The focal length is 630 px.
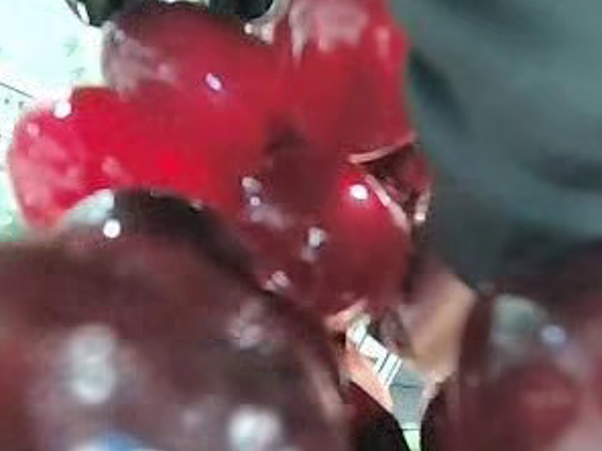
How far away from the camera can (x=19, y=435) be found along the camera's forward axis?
0.063 m

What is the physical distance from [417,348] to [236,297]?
0.093ft

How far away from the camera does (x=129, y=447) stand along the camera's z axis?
0.193 ft

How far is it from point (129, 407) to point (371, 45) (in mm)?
49

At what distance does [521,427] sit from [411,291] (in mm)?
23

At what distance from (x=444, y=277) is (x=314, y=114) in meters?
0.027

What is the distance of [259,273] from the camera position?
0.083m

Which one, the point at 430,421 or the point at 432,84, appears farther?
the point at 430,421

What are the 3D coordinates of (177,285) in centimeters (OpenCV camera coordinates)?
(-1.4, 0.7, 7.1)

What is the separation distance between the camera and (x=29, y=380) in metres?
0.059

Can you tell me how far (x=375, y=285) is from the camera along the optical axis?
0.273 ft

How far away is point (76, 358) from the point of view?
61 mm

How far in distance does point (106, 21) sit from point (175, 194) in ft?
0.108

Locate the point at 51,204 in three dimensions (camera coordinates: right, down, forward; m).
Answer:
(-0.035, -0.003, 0.092)

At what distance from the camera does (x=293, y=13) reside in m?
0.083

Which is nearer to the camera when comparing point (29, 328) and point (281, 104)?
point (29, 328)

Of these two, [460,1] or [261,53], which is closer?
[460,1]

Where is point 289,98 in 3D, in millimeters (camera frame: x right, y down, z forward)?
(-1, -16, 86)

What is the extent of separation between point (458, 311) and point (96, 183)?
5.1 centimetres

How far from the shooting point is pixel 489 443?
3.00 inches

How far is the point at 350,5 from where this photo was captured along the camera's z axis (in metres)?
0.078
